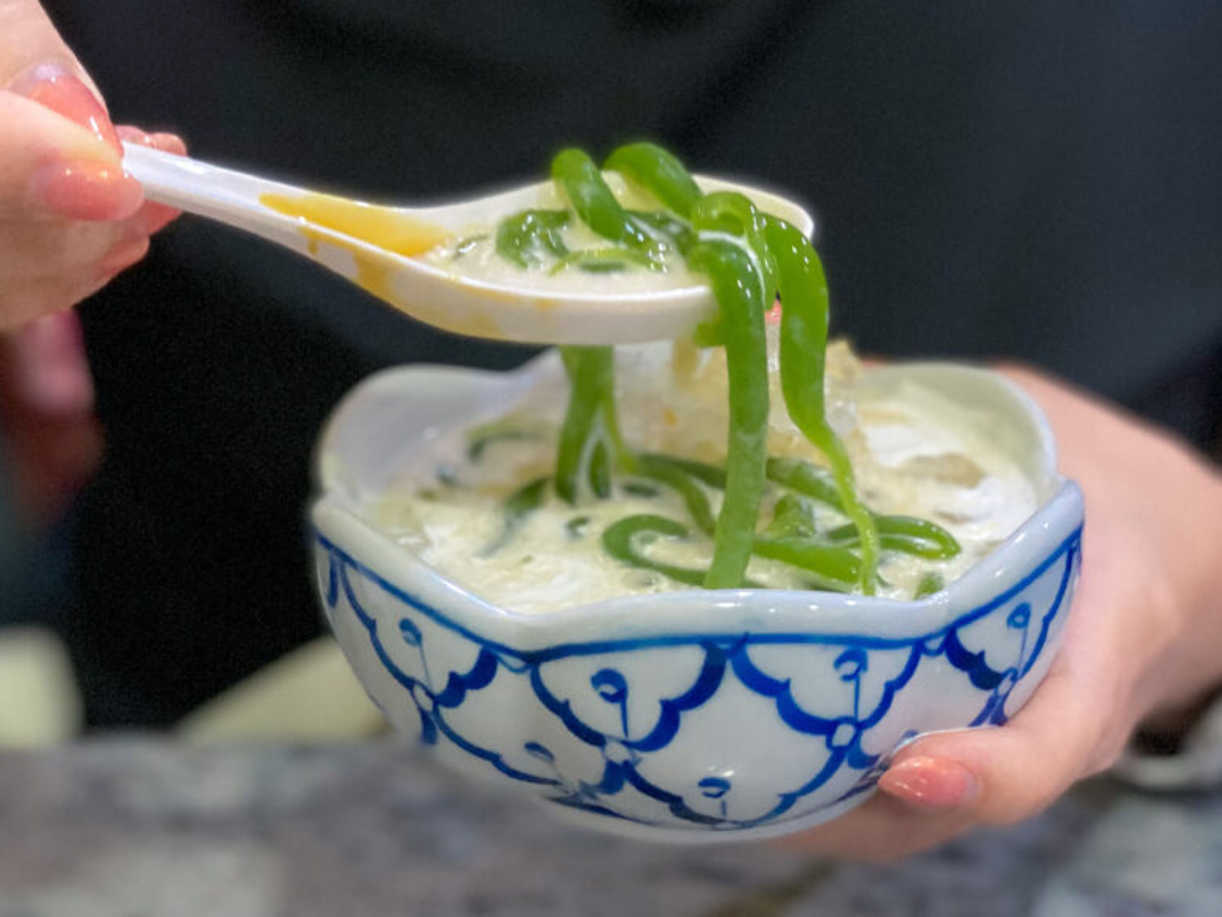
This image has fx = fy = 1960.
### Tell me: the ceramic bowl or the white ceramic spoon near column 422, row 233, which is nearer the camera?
the ceramic bowl

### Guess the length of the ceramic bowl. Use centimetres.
about 9.7 centimeters

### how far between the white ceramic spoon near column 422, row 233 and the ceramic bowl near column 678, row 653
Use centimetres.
about 8.1 centimeters

